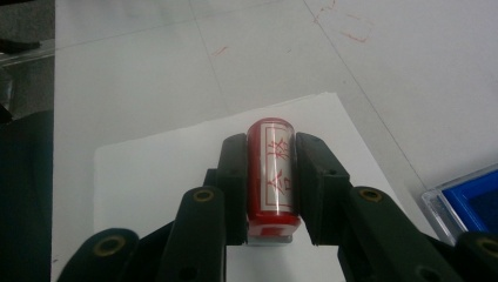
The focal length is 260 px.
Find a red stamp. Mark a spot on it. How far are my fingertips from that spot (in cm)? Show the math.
Where the fingertips would meet: at (268, 155), depth ≈ 11.2 cm
Red stamp: at (270, 173), depth ≈ 9.1 cm
Forward = object depth − fingertip depth = 9.1 − 11.2 = -2.1 cm
Right of the fingertips ≈ -0.1 cm
Down from the fingertips ≈ 0.5 cm
Straight-line distance = √(forward² + right² + down²) = √((-2.1)² + (-0.1)² + 0.5²) = 2.2 cm
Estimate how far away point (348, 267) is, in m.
0.069
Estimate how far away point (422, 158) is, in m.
0.152
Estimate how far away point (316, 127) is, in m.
0.159
